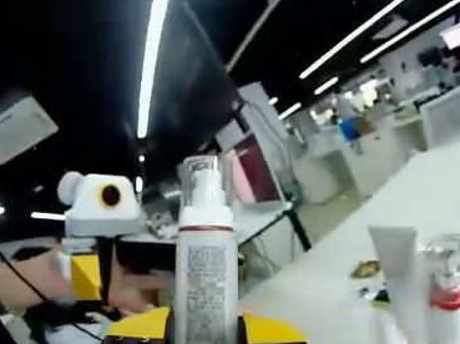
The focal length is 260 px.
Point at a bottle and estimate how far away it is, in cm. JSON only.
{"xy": [206, 292], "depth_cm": 10.5}
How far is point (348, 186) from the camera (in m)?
3.740
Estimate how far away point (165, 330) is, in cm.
8.5
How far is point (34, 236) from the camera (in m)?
4.477
